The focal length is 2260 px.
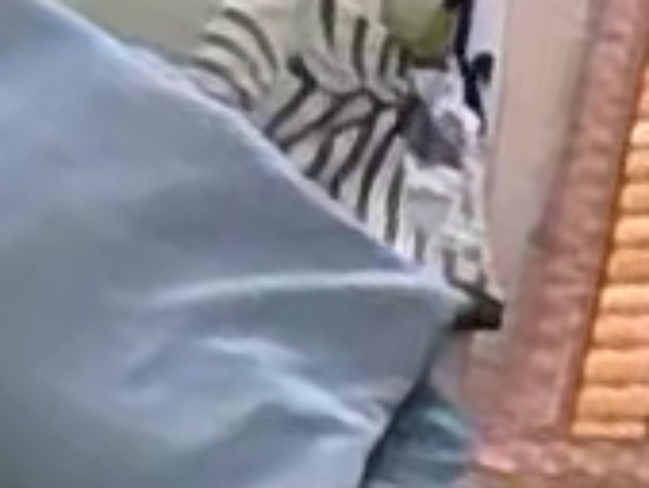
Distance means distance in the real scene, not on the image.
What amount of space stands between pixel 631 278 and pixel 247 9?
0.767 ft

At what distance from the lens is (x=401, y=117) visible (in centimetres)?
102.1

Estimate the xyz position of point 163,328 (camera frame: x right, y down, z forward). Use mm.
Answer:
(-62, 33, 874)

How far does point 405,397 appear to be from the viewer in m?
0.903

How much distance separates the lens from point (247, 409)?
0.865m

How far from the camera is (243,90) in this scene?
3.195 ft

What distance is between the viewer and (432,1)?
1.062m

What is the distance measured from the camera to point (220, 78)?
0.967 m

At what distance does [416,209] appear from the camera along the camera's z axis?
101.1cm

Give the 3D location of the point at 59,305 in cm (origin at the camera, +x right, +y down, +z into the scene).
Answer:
(-10.3, 2.4, 87.3)

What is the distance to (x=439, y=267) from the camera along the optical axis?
975 millimetres

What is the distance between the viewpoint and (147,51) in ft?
3.137

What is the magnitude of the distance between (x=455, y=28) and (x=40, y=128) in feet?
0.781

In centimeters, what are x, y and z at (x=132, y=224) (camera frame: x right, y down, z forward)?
(-7.5, -0.8, 88.6)

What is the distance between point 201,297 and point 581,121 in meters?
0.172

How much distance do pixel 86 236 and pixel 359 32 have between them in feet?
0.604
